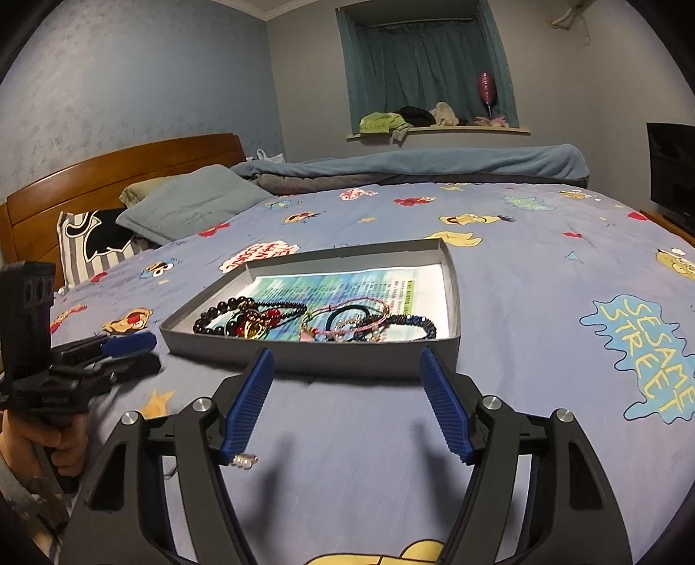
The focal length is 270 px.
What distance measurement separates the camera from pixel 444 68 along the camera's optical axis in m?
1.942

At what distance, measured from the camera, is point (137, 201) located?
92.2 cm

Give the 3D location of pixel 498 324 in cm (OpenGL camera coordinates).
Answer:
(12.8, -3.3, -19.4)

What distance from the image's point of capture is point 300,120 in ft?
7.162

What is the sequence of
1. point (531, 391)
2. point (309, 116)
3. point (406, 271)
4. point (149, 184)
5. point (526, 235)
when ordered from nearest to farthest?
point (531, 391) < point (406, 271) < point (526, 235) < point (149, 184) < point (309, 116)

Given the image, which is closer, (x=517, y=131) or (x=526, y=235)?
(x=526, y=235)

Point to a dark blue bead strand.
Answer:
(414, 322)

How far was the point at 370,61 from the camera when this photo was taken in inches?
80.32

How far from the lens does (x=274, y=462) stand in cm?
12.5

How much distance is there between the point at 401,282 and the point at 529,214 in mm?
418

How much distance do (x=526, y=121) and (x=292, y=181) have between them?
1.954 metres

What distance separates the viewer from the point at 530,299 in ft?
0.694

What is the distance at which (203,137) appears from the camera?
1387 millimetres

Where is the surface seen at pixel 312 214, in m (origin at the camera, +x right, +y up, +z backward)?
(-0.095, 0.209, -0.773)

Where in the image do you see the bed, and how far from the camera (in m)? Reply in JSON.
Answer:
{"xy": [543, 270], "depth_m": 0.254}

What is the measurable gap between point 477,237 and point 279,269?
0.314 metres

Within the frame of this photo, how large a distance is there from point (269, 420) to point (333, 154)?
2478 mm

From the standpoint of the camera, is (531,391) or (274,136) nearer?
(531,391)

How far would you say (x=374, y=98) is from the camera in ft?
7.063
